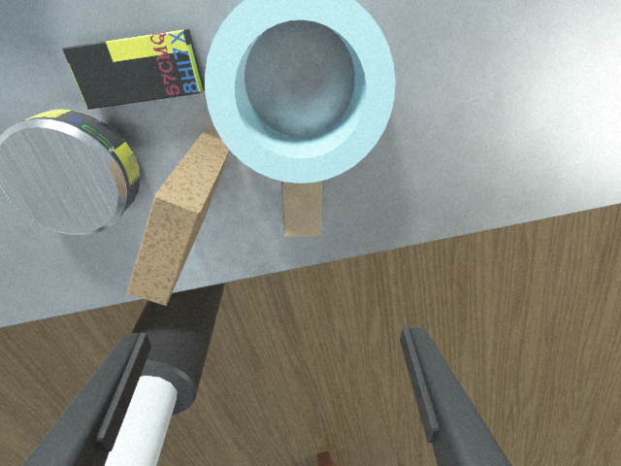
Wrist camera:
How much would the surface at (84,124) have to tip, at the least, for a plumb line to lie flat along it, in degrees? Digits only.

0

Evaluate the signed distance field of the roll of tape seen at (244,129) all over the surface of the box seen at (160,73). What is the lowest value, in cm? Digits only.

1.1

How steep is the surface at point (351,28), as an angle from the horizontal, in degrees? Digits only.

0

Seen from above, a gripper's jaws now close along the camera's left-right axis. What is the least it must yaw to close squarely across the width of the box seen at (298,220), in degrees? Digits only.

3

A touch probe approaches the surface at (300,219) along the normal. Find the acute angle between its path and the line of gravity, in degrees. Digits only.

0

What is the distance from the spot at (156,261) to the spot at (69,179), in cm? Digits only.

10.9

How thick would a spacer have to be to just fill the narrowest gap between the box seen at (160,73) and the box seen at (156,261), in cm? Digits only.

2.8

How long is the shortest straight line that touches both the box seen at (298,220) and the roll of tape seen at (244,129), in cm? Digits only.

0.4

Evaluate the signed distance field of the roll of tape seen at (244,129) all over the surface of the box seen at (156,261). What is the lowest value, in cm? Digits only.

1.2

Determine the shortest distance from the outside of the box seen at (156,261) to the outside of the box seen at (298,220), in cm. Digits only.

4.0

